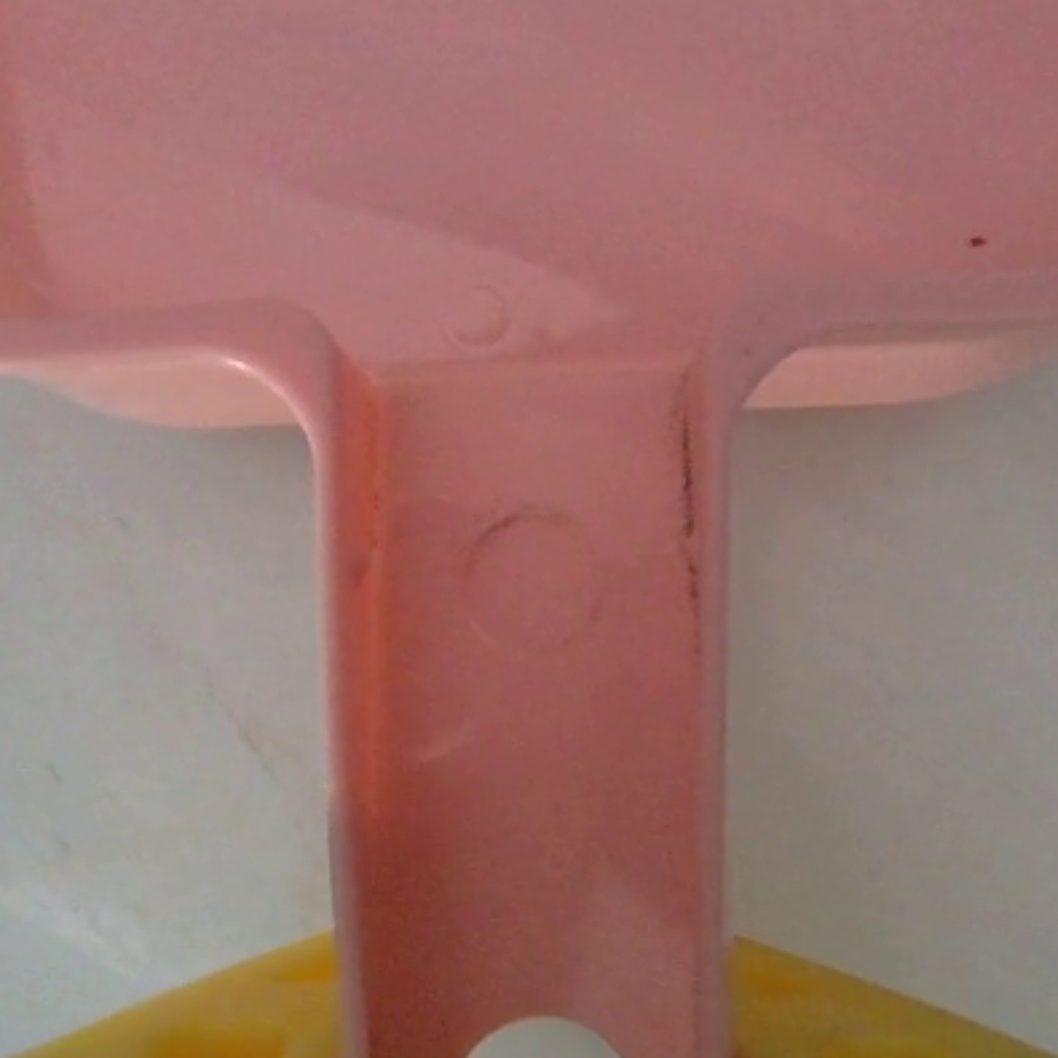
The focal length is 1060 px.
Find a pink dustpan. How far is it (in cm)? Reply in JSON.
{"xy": [504, 220], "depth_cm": 10.9}
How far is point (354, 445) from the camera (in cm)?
6.7
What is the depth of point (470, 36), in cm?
11.0
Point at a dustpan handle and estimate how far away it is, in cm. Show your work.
Location: (529, 520)
Edge pixels: (337, 807), (720, 805)
Apparent size = √((720 - 337)² + (807 - 805)²) = 383 px
True size ≈ 2.4 cm
Depth = focal length × true size / apparent size = 1060 × 2.4 / 383 = 6.6 cm
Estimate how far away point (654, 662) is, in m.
0.069
